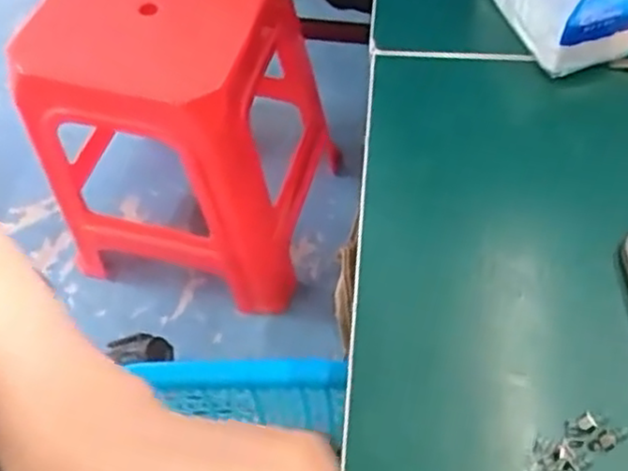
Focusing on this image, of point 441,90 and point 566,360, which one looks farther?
point 441,90

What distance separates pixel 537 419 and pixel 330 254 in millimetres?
875

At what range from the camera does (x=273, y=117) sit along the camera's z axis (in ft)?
4.36

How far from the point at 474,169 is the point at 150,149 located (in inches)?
37.20

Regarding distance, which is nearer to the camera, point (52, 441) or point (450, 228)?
point (52, 441)

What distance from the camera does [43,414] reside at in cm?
24.5

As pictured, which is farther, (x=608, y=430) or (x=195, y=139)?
(x=195, y=139)

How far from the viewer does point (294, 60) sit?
106.3 centimetres

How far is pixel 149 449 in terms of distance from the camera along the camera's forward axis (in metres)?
0.22

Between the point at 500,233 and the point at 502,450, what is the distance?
104mm

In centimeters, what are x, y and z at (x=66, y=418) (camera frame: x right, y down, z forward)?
(-8.1, 6.0, 24.3)

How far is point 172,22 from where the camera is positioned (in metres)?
0.97

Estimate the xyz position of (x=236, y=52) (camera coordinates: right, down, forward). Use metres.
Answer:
(-0.104, -0.253, 0.952)

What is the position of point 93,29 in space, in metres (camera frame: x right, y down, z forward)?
(-0.308, -0.293, 0.997)

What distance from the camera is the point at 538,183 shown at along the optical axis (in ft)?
1.11

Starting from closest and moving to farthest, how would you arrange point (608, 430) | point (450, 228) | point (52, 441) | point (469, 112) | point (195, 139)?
1. point (52, 441)
2. point (608, 430)
3. point (450, 228)
4. point (469, 112)
5. point (195, 139)

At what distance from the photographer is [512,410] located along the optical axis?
0.923 feet

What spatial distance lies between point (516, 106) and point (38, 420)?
0.27m

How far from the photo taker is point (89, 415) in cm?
24.1

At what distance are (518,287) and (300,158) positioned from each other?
0.83 meters

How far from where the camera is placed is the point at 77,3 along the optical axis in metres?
0.98

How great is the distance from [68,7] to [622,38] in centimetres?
84.2

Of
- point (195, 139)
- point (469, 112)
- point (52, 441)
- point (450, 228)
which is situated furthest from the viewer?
point (195, 139)
